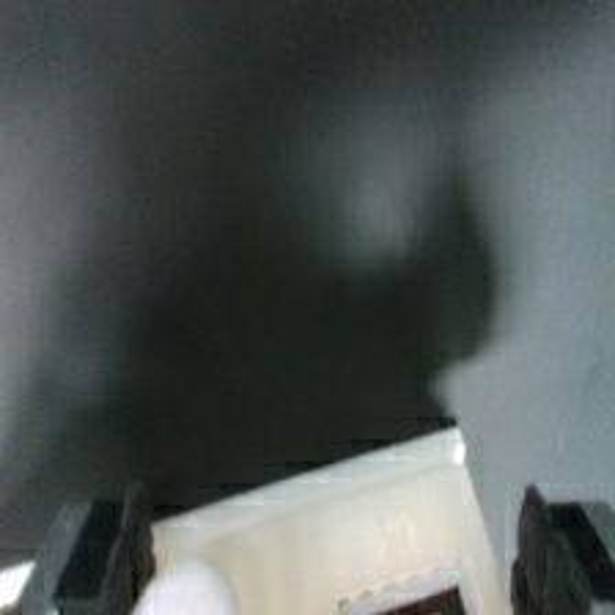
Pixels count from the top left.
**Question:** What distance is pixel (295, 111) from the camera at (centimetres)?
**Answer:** Around 8.4 centimetres.

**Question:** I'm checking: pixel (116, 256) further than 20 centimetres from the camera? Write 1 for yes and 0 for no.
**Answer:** 0

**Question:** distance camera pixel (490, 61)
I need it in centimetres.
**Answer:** Around 8.6 centimetres.

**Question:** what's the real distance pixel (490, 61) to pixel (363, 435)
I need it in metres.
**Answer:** Around 0.060 metres.

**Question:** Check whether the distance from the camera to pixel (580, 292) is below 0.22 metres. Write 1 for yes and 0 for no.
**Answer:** 1

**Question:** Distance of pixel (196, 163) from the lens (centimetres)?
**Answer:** Around 8.5 centimetres.

